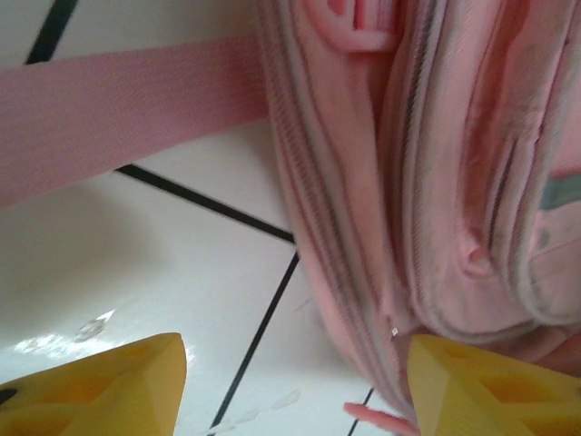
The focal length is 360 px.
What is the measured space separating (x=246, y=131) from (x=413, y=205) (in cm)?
5.8

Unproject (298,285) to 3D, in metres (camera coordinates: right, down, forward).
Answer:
(0.004, 0.027, 0.150)

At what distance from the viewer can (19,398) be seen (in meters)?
0.062

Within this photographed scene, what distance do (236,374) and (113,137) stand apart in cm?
10.2

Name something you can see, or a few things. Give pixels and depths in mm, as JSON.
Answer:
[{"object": "pink strap", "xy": [118, 109], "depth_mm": 94}]

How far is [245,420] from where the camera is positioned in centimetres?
15.6

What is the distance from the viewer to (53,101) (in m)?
0.085

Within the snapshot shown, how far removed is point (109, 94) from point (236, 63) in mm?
37

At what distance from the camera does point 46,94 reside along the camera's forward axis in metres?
0.084

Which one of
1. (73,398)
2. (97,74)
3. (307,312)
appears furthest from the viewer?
(307,312)

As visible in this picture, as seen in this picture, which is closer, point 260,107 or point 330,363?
point 260,107

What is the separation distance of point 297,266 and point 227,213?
0.041 m

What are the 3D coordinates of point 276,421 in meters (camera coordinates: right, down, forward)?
(-0.006, 0.095, 0.168)

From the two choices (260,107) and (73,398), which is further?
(260,107)

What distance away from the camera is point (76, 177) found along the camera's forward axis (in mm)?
93

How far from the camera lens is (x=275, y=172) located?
0.416 feet

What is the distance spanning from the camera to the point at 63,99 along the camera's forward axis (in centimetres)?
8.6

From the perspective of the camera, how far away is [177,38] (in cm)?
9.6
